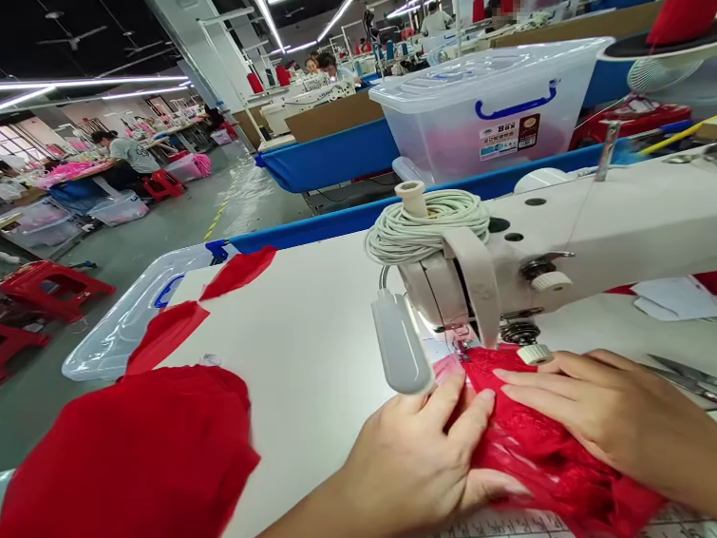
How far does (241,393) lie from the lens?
35.1 cm

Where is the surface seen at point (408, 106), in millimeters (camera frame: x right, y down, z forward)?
(109, -481, 632)

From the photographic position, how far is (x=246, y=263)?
0.589 meters

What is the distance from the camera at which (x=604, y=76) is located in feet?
6.127

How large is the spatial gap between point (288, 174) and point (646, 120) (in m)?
1.717

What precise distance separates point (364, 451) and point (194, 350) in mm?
310

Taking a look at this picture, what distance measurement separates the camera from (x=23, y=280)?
217.3 cm

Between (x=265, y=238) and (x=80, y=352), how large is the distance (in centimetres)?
56.1

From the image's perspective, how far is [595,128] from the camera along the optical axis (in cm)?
159.9

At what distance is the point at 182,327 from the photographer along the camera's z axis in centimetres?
49.3

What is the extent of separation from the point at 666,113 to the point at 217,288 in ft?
7.057

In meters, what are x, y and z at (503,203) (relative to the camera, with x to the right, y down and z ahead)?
(0.092, -0.057, 0.195)

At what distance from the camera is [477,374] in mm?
321

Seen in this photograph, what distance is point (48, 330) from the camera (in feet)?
7.405

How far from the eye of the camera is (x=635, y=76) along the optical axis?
1.187 m

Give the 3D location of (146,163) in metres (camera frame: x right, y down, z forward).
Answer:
(-3.251, -2.152, 4.231)

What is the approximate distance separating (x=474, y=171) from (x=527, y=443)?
0.768 metres
